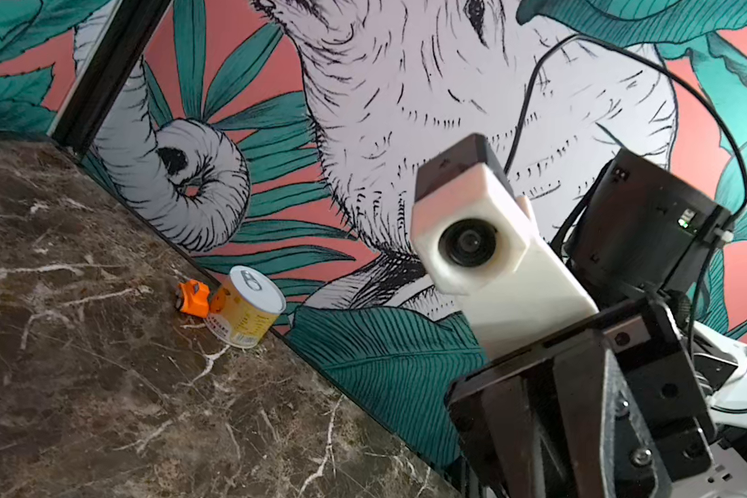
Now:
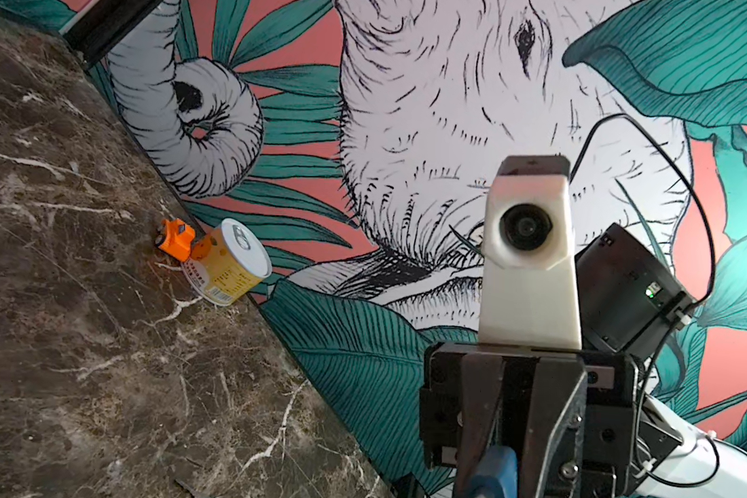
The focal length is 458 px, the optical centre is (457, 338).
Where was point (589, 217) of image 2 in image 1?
[578, 168]
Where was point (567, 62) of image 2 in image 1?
[522, 19]
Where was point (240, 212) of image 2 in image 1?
[245, 254]
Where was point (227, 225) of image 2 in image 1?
[235, 272]
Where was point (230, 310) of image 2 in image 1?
[257, 349]
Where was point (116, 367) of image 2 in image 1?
[167, 432]
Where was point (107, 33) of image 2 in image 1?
[88, 122]
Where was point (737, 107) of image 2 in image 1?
[708, 12]
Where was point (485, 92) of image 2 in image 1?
[447, 74]
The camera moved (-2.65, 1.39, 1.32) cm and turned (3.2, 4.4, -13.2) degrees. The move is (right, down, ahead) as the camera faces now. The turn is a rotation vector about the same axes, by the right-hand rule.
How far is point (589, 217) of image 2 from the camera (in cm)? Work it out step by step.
Match in image 1: (578, 168)
Lens distortion: small, but non-square pixels can throw off triangulation
Depth by eye ≈ 64.8 cm
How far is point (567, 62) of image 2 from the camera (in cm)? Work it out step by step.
Match in image 1: (522, 19)
Lens distortion: small, but non-square pixels can throw off triangulation
Depth by eye ≈ 59.9 cm
